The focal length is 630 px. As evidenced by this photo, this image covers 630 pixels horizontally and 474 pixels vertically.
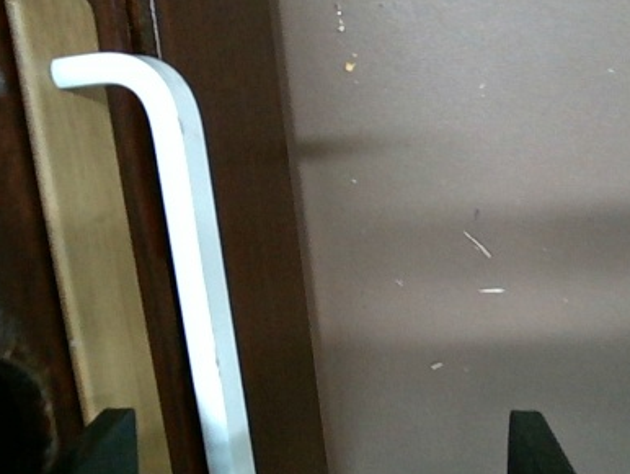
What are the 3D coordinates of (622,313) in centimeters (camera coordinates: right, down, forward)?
(13.9, 3.4, 27.8)

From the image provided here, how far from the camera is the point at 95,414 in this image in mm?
168

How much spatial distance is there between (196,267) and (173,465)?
0.070 metres

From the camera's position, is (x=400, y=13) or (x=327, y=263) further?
(x=327, y=263)

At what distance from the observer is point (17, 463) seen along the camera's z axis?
0.147 metres

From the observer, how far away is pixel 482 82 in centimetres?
27.3

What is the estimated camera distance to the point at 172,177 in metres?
0.156

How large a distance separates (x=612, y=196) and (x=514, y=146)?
0.048m

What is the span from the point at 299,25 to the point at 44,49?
16.0 cm

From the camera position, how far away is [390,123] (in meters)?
0.289

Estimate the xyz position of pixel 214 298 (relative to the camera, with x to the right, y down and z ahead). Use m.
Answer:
(-0.025, 0.015, 0.165)

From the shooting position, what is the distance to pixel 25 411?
0.488 feet

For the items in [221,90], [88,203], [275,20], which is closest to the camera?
[88,203]

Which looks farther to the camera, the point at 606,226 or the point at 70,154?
the point at 606,226

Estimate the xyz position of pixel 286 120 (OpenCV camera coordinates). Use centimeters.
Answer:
(-1.3, -5.7, 30.4)

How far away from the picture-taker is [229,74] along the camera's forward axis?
23.9 cm

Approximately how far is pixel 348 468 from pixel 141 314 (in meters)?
0.196

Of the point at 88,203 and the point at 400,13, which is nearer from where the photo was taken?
the point at 88,203

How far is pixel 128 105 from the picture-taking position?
180mm

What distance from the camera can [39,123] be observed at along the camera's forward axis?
0.151 metres

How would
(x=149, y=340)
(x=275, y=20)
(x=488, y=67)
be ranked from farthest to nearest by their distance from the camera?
(x=275, y=20), (x=488, y=67), (x=149, y=340)

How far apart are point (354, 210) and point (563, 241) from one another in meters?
0.098

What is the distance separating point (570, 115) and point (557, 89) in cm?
1.3
